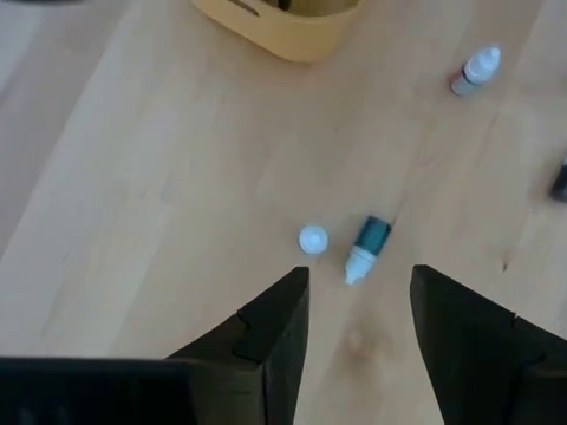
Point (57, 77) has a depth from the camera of 27.3 cm.
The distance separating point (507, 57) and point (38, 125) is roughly 33.9 cm.
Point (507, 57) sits 27.6 cm from the camera.
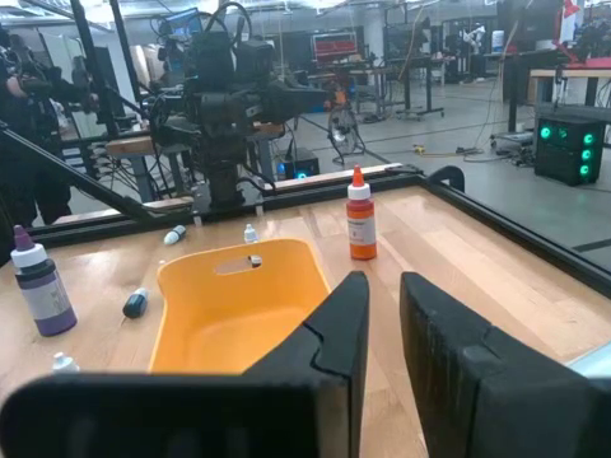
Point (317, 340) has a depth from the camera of 6.9 cm.
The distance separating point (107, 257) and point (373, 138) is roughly 366.3 cm.
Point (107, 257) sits 65.5 cm from the camera.
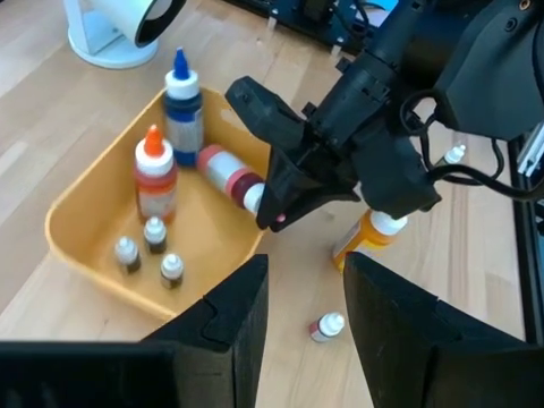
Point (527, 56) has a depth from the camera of 17.6 cm.
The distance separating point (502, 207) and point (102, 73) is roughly 53.6 cm.
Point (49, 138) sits 37.0 cm from the camera.
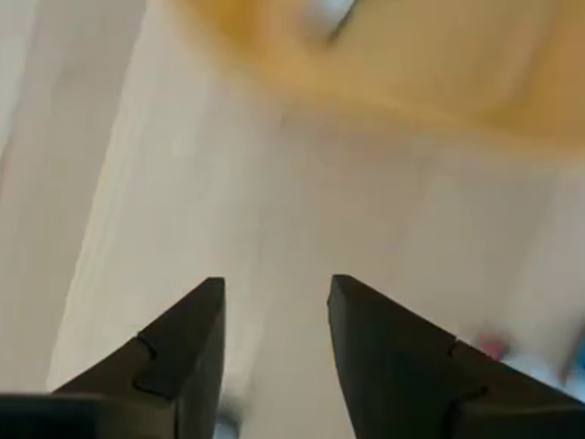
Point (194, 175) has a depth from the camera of 20.9 cm.
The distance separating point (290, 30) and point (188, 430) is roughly 17.2 cm.
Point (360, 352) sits 8.6 cm from the camera.
